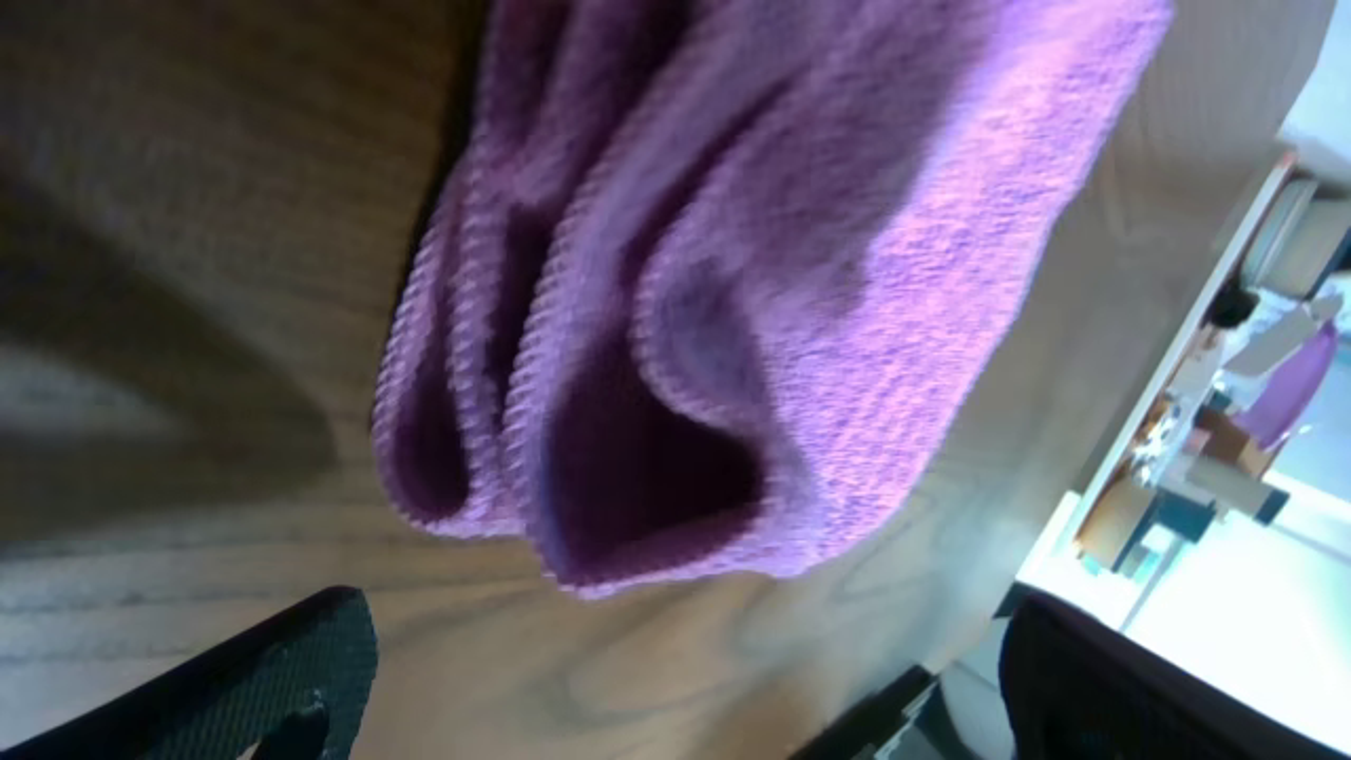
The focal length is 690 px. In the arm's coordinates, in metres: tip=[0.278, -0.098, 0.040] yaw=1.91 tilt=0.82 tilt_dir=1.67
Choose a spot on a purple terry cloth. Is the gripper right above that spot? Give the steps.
Purple terry cloth: pixel (763, 186)
Where the gripper would land: (610, 568)
Error right in the picture ≈ 0.031 m
Error up in the picture ≈ 0.051 m
Picture right, in the arm's axes = (cos(yaw), sin(yaw)) = (cos(1.91), sin(1.91)) = (-0.333, 0.943)
Picture up, in the arm's axes = (-sin(yaw), cos(yaw)) = (-0.943, -0.333)
Move = error right * picture right + error up * picture up = 0.031 * (-0.333, 0.943) + 0.051 * (-0.943, -0.333) = (-0.058, 0.012) m
Target = tip + move = (0.278, -0.098) + (-0.058, 0.012) = (0.220, -0.086) m
Length of the move = sqrt((-0.058)^2 + 0.012^2) = 0.059 m
Lined up (within 0.02 m)? 0.059 >= 0.02, so no
